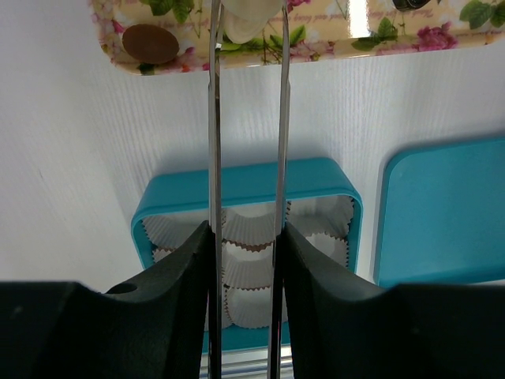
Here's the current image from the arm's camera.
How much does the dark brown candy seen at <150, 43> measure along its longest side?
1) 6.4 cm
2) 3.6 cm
2
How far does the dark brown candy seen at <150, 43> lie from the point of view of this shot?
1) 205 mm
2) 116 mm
1
